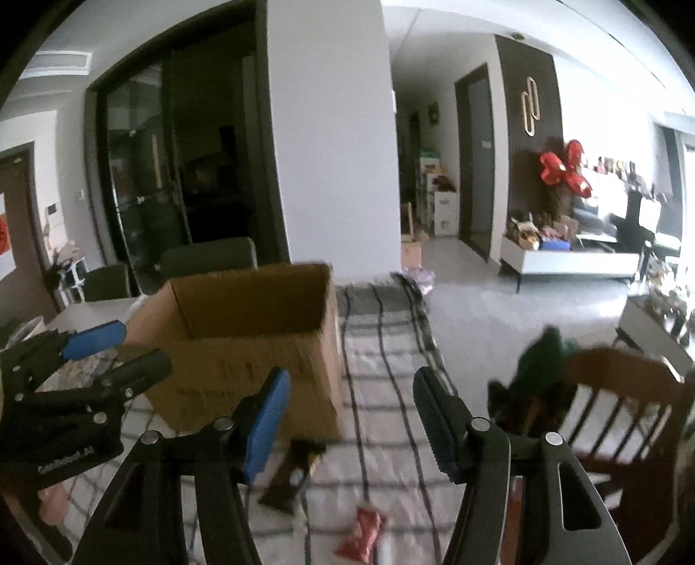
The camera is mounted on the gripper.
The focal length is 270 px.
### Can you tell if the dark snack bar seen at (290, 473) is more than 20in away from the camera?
No.

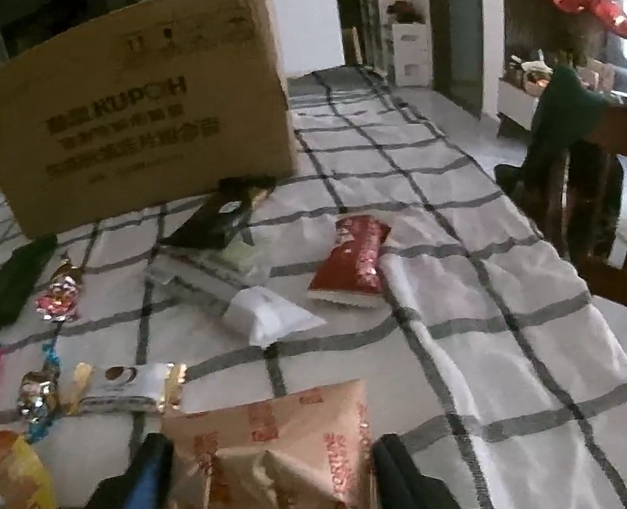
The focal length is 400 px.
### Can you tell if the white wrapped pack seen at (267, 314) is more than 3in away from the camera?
Yes.

